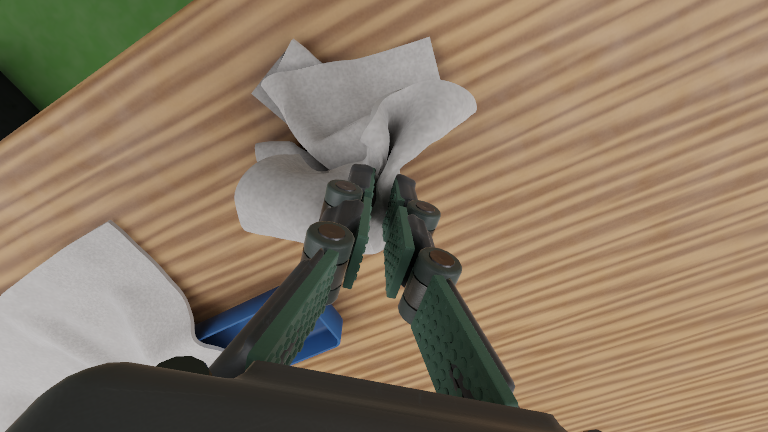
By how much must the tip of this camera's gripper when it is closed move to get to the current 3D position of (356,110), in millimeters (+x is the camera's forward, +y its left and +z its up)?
(80, 18, 73)

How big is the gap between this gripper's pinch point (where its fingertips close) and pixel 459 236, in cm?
18.6

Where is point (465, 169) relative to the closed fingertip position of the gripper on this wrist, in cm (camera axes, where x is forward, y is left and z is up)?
(13.4, -7.6, 3.6)

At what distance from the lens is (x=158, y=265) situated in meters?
0.344

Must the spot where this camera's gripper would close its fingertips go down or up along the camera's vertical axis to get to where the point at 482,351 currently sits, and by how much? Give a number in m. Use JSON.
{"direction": "down", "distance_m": 0.039}

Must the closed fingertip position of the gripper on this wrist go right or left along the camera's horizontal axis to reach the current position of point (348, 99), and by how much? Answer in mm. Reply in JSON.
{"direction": "left", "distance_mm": 24}

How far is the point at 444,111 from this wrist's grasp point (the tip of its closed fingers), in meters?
0.058

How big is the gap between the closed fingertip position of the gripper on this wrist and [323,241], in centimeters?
6.9

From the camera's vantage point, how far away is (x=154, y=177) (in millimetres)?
303

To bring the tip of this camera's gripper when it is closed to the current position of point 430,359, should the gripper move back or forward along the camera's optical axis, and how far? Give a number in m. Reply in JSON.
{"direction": "back", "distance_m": 0.067}

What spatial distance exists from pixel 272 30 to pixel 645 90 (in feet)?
0.982

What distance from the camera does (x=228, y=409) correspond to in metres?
0.039

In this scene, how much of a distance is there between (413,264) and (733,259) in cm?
42.3

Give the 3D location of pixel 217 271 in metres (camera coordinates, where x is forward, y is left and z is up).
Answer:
(0.352, 0.174, -0.058)

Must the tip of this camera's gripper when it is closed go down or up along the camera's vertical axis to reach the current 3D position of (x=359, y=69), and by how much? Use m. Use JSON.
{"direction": "up", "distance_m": 0.105}

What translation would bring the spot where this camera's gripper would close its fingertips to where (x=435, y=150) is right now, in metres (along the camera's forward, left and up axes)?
(0.125, -0.048, 0.052)

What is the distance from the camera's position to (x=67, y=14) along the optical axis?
2.861 ft

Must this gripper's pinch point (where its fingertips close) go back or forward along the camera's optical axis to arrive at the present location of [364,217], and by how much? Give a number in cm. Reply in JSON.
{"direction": "back", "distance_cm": 4.2}

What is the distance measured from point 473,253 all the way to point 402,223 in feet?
0.762

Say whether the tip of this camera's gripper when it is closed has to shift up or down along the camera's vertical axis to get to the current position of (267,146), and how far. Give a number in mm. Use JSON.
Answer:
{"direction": "up", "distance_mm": 48}
